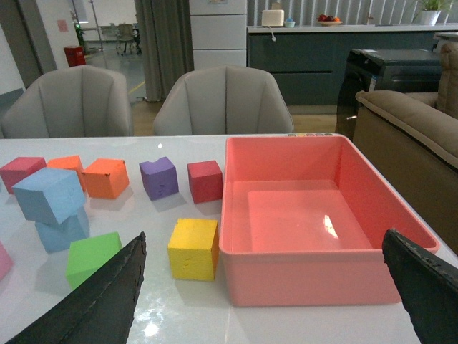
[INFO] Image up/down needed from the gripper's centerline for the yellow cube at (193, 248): down
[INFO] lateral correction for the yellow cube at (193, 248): left
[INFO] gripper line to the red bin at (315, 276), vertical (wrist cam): down by 19.9cm
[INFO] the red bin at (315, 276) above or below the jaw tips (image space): below
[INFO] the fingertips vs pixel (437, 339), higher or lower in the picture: higher
